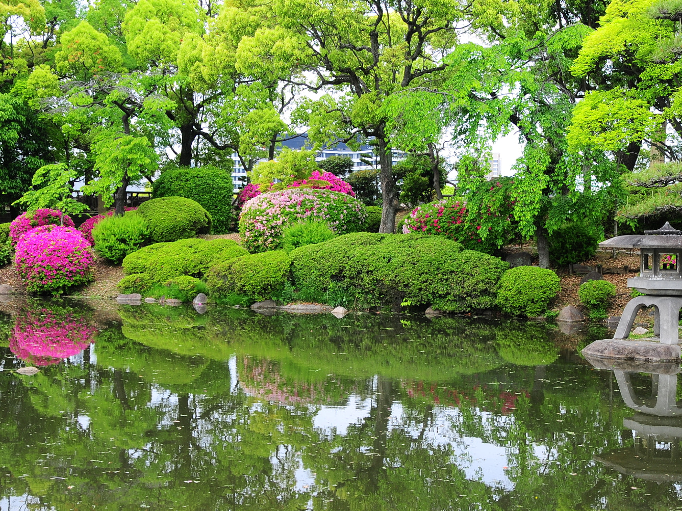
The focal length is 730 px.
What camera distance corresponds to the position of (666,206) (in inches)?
431

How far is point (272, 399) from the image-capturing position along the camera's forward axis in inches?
296

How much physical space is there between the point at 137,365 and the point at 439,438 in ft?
15.0

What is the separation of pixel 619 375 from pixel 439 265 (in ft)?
21.5

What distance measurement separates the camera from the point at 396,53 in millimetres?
19562

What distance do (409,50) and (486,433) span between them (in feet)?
42.6

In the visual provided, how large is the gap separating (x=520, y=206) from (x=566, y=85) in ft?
20.0

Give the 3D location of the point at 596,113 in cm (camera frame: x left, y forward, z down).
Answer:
(-443, 1263, -246)

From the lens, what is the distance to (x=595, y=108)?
13.0m

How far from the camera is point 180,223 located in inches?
828

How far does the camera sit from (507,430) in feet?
21.1

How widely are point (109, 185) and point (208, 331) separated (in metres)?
9.68

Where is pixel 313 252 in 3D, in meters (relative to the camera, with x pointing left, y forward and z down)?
(0.62, 16.63, -0.06)

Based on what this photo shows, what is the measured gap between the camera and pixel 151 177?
83.5 ft

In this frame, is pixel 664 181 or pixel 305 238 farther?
pixel 305 238

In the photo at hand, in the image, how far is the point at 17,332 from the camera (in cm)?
1228

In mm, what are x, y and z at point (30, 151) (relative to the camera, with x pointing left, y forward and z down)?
(10217, 24104, -3421)

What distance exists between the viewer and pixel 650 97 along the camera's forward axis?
1415 cm

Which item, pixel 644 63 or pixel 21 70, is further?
pixel 21 70

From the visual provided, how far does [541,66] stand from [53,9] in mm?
18326

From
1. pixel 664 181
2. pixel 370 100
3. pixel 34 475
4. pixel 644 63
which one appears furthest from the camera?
pixel 370 100

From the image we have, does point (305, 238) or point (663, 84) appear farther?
point (305, 238)

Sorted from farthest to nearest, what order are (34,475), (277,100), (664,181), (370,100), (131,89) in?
(277,100) > (131,89) > (370,100) > (664,181) > (34,475)
